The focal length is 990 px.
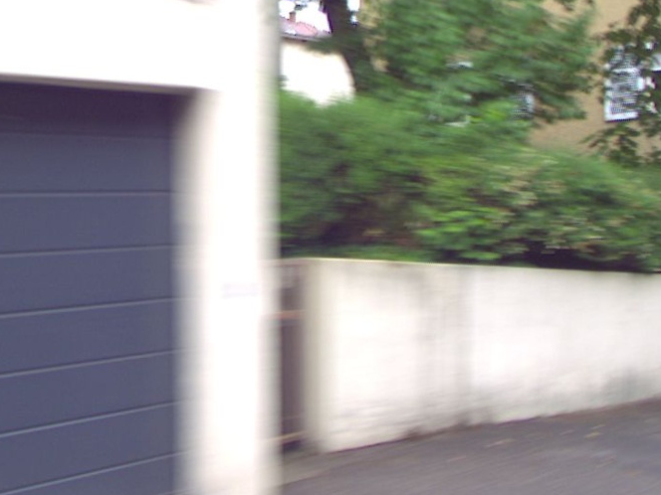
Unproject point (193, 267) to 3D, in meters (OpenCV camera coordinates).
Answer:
(-0.75, 0.11, 5.44)

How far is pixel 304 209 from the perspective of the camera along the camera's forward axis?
30.3 feet

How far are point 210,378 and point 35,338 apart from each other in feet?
3.65

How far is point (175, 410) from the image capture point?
5409mm

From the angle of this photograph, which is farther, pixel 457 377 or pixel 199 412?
pixel 457 377

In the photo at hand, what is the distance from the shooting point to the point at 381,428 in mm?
7792

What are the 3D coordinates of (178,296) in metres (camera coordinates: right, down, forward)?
(-0.84, 0.26, 5.40)

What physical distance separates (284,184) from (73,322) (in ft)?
13.9

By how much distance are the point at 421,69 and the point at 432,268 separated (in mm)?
2861

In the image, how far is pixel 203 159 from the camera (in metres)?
5.38

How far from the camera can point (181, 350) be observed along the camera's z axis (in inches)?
214

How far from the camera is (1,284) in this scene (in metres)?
4.49

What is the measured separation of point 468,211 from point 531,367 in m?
1.62

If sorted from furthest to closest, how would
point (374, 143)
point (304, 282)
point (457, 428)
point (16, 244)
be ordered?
point (374, 143), point (457, 428), point (304, 282), point (16, 244)

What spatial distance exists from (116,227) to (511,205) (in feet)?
16.2

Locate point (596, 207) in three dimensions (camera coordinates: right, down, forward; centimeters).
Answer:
(243, -35, 1016)

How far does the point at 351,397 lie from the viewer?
7470 mm

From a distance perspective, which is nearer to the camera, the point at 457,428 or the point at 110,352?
the point at 110,352

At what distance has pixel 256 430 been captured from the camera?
7.31 meters

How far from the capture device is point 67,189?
188 inches

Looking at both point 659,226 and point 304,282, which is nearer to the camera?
point 304,282

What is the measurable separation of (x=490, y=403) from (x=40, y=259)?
5.35m

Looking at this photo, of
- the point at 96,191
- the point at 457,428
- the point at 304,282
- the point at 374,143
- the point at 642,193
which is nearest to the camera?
the point at 96,191
